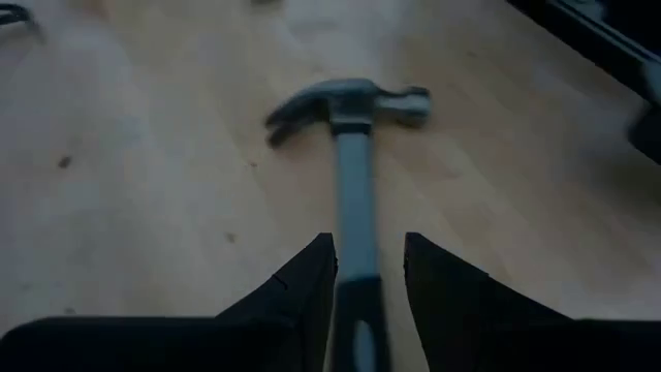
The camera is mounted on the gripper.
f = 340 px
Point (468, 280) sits 7.2cm from the camera.
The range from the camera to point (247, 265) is 17.8cm.
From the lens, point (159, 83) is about 24.7cm away.
